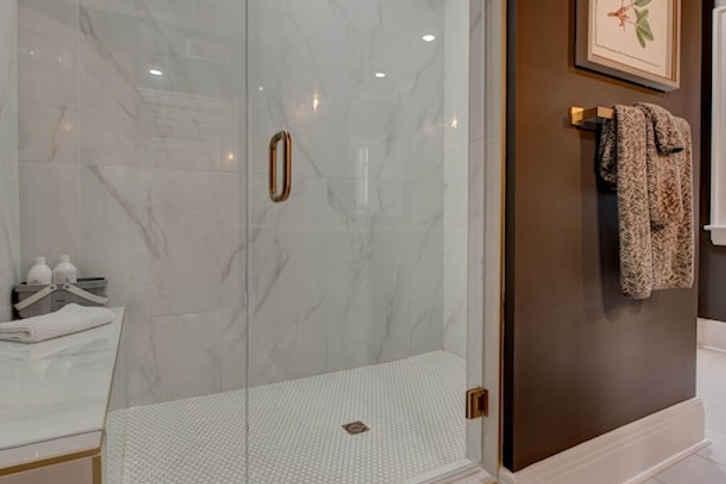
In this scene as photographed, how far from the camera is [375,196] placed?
2.38m

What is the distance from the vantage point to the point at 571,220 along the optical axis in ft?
4.47

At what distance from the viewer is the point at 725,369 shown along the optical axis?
2.55 meters

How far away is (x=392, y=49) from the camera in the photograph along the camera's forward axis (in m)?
2.41

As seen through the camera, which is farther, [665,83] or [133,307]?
[133,307]

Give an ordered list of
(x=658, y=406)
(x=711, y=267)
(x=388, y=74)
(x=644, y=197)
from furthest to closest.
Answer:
(x=711, y=267), (x=388, y=74), (x=658, y=406), (x=644, y=197)

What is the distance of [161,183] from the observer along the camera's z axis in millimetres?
1943

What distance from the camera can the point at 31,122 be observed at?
1691 millimetres

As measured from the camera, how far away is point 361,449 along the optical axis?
1587mm

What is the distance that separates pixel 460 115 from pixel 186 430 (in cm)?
207

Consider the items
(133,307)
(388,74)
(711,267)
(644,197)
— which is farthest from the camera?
(711,267)

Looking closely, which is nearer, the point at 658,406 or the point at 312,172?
the point at 658,406

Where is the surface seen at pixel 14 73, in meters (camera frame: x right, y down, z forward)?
(-1.27, -0.62, 1.61)

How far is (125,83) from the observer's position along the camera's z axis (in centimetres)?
188

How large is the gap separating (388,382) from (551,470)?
104 cm

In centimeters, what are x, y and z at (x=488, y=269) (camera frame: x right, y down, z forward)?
(38, 8, 127)

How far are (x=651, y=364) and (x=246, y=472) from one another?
5.04 feet

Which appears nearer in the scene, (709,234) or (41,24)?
(41,24)

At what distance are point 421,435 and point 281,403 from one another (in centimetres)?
69

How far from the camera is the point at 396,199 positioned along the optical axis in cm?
243

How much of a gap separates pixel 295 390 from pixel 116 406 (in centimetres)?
100

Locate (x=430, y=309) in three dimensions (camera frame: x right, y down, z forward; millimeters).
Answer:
(404, 405, 2534)

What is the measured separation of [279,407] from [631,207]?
164cm
